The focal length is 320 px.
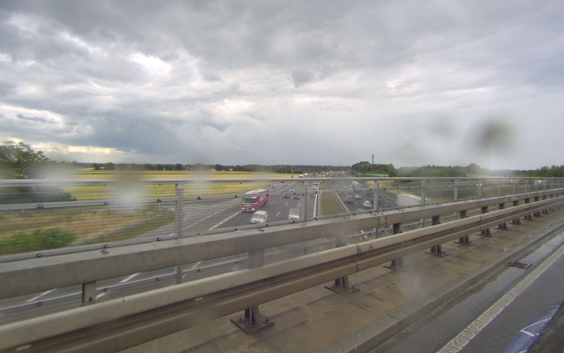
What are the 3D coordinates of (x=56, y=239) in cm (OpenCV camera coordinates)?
(-2381, 635, 3300)

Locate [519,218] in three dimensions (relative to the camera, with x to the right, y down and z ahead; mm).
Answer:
(6740, 1148, 9120)

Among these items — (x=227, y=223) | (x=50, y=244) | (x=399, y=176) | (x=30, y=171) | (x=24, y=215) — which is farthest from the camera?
(x=30, y=171)

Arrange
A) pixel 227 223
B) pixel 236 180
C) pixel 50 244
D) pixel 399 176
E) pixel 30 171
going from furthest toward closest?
pixel 30 171, pixel 227 223, pixel 50 244, pixel 399 176, pixel 236 180

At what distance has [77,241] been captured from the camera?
37.1 meters

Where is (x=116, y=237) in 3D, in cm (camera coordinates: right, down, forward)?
(-2066, 735, 3913)

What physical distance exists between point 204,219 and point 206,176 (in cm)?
5126

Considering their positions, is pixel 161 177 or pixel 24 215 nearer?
pixel 161 177

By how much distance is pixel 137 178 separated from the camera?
3160 millimetres

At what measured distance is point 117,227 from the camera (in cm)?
4522

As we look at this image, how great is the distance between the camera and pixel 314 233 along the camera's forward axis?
1805 inches

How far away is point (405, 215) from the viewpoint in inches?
182

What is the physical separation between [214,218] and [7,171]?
43354 millimetres

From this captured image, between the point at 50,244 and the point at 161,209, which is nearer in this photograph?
the point at 50,244

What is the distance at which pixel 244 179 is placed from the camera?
158 inches

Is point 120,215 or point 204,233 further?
point 120,215

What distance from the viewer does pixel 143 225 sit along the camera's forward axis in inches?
1890

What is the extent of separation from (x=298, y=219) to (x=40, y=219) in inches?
1783

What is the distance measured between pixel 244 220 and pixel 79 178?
2027 inches

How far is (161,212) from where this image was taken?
62.0m

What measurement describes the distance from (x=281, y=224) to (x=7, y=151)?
5720cm

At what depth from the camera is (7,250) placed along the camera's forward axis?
95.6 ft

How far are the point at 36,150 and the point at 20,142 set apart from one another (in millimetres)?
2983
